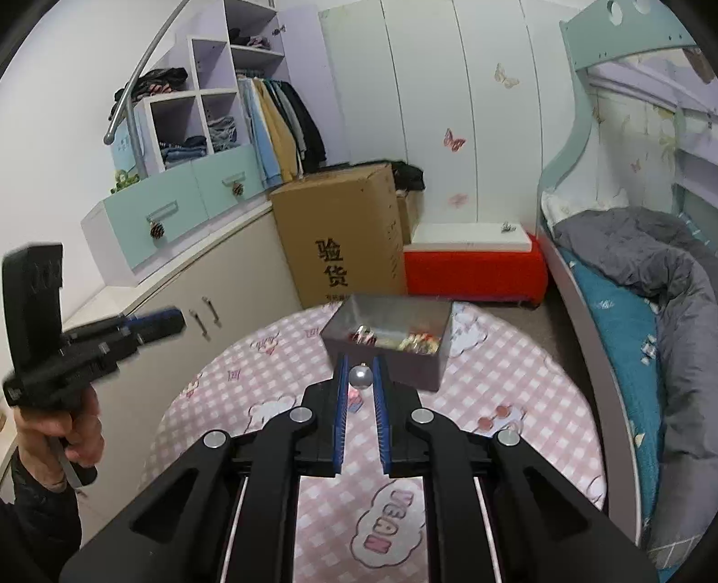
1. distance camera the red bench at [473, 265]
Tell me briefly.
Estimated at 132.4 cm.
2. the camera and the cardboard carton at [346, 233] less than 50 cm apart? True or false?
false
3. Let me know the depth of the small silver bead earring at [360, 376]. Tell me briefly.
It's roughly 12.5 cm from the lens.
4. camera to point [422, 199] distance pls
Tell me briefly.
Its depth is about 157.8 cm.
